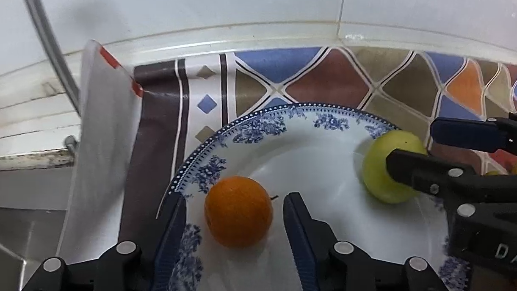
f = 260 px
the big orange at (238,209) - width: 35 mm.
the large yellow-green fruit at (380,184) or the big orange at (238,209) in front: The big orange.
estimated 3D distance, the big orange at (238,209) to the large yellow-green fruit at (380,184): 93 mm.
